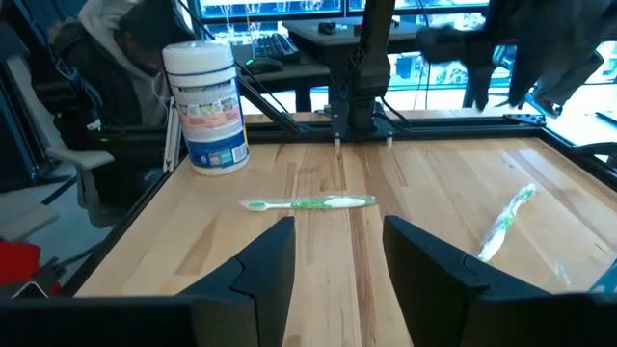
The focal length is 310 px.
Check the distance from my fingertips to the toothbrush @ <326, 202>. 14.2 inches
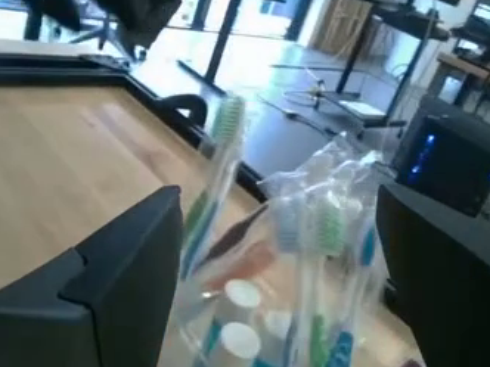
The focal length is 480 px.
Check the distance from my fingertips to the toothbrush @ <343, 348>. 6.9 inches
